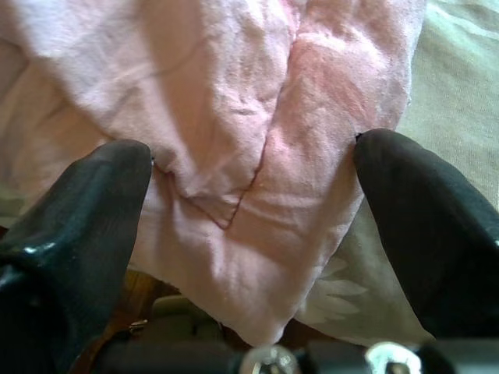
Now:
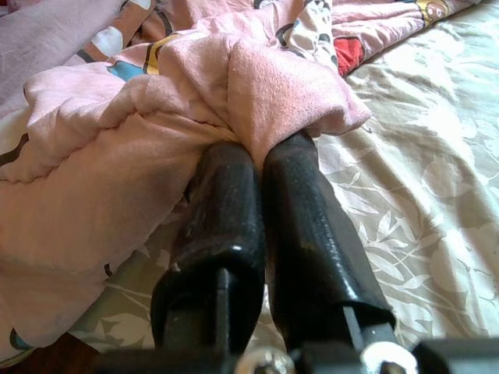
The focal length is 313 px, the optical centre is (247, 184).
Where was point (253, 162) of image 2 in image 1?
moved
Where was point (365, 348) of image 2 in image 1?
on the gripper
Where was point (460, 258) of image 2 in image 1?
out of view
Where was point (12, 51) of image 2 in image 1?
out of view
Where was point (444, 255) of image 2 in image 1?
out of view
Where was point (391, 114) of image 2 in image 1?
out of view
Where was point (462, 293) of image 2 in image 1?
out of view
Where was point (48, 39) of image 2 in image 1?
out of view
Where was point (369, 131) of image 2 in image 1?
out of view
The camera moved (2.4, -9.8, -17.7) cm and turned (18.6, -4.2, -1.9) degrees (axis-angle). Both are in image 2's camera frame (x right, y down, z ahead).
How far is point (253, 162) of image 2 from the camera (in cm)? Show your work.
Same point in image 1: it moved, so can't triangulate
Depth by eye ≈ 7.3 cm
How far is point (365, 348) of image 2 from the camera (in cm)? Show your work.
Same point in image 1: it moves with the camera, so can't triangulate
Depth by eye ≈ 6.1 cm
